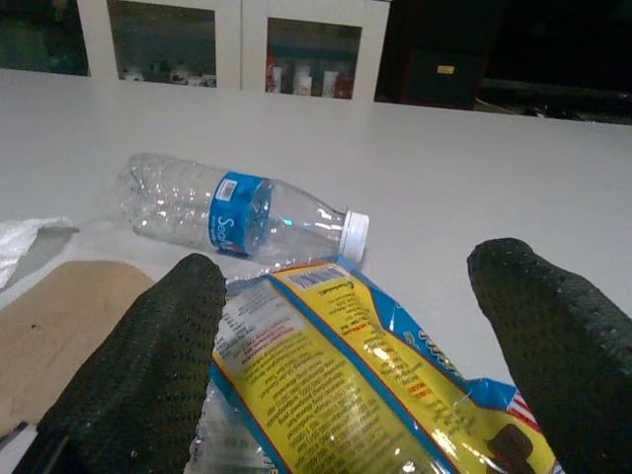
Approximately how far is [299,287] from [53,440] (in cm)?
12.5

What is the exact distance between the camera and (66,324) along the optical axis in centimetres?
19.3

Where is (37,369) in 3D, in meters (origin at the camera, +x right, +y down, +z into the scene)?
(-0.122, 0.057, 0.171)

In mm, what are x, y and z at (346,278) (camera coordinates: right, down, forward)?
(12, 20, 187)

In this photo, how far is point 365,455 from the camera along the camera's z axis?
11.6 cm

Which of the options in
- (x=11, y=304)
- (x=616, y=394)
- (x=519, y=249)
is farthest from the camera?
(x=11, y=304)

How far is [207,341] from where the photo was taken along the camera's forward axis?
87 mm

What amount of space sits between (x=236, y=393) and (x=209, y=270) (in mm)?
64

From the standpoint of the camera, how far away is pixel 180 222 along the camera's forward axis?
0.235m

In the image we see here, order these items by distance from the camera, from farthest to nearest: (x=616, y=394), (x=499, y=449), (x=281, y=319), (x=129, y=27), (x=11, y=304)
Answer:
1. (x=129, y=27)
2. (x=11, y=304)
3. (x=281, y=319)
4. (x=499, y=449)
5. (x=616, y=394)

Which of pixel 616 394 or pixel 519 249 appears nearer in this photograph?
pixel 616 394

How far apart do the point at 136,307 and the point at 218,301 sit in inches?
1.02

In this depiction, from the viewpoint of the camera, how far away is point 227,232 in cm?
23.1

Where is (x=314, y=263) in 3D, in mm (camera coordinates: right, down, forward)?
(-2, 13, 200)

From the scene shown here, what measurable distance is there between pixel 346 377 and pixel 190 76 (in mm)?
1021

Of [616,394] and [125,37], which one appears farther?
[125,37]

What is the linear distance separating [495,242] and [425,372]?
0.227ft

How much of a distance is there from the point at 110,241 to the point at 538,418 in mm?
259

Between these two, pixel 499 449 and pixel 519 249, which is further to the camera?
pixel 499 449

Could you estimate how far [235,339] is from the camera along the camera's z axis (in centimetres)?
15.3

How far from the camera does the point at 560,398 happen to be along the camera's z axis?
0.226ft

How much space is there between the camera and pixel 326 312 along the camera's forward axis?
0.161 meters

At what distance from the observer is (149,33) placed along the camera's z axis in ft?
3.008
